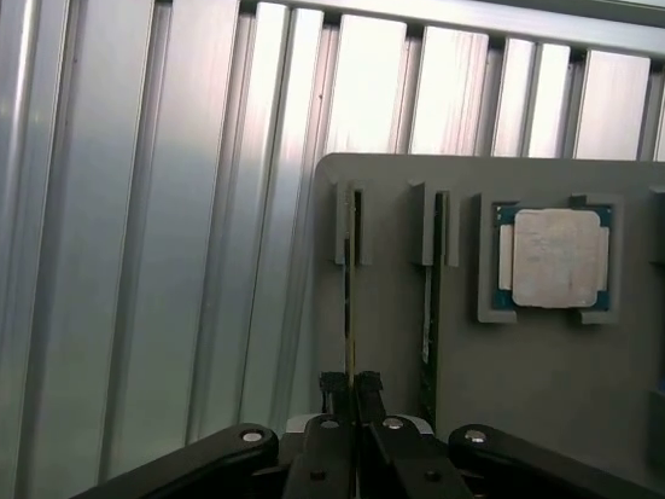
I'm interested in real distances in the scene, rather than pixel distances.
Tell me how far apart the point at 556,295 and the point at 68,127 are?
0.781 feet

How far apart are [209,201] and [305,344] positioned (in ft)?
0.270

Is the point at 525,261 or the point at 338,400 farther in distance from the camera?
the point at 525,261

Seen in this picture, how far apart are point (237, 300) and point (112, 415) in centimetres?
8.2

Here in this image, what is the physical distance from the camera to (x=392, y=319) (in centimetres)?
22.2

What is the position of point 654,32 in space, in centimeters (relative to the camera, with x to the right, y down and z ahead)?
(15.7, -10.6, 23.1)

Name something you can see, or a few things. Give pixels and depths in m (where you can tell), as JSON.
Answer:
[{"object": "grey holder", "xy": [537, 394], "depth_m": 0.227}, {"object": "ram stick", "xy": [346, 296]}]

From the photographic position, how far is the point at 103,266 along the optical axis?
0.729ft

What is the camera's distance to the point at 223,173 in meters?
0.225

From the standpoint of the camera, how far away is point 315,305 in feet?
0.734

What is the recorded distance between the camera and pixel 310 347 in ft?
0.744

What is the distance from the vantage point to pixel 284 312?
0.746ft

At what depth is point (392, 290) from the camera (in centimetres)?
22.2

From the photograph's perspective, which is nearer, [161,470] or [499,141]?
[161,470]

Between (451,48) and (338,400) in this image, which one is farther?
(451,48)

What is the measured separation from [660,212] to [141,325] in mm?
251

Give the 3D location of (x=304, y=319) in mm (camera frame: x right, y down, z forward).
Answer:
(-13, 33, 228)

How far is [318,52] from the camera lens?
8.82 inches
